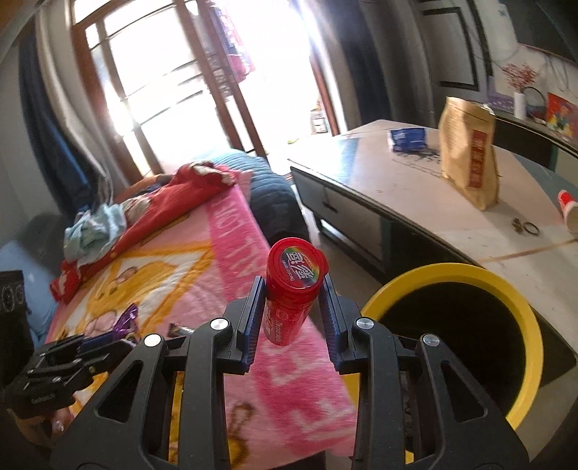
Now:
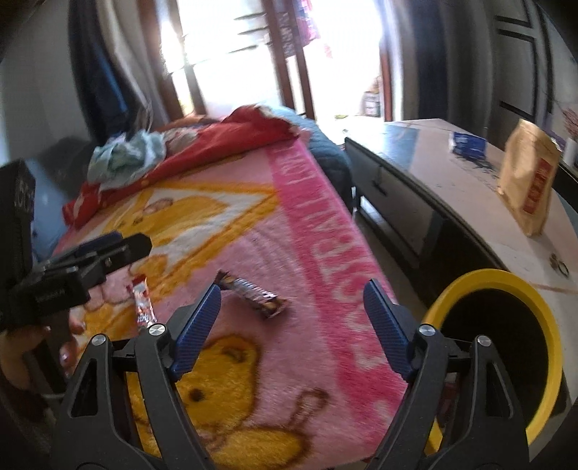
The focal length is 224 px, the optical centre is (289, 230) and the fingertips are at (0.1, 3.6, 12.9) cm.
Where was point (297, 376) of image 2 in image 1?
[230, 395]
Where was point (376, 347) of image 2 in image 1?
[288, 366]
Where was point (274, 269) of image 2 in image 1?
[210, 314]
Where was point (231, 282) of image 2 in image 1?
[177, 331]
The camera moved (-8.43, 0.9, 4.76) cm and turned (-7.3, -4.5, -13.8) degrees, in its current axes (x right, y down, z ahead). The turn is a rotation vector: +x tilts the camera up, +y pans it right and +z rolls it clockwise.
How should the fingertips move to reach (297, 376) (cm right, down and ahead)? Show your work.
Same point in image 1: (230, 395)
Lens distortion: too large to triangulate
Depth: about 14.5 cm
Right of the camera: about 0.6 cm
Down from the camera: about 11.3 cm
From the fingertips = (right, down, depth) - fingertips = (0.6, 11.3, 14.5) - (0.1, 3.6, 12.9) = (0.5, 7.7, 1.6) cm
Between the fingers? no
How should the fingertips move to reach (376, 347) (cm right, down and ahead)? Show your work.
Same point in image 1: (288, 366)
Lens distortion: too large to triangulate
Depth: about 15.1 cm
Right of the camera: about 7.0 cm
Down from the camera: about 9.4 cm
From the fingertips = (right, down, depth) - fingertips = (7.0, 9.4, 15.1) - (0.1, 3.6, 12.9) = (6.9, 5.8, 2.2) cm
Between the fingers? no
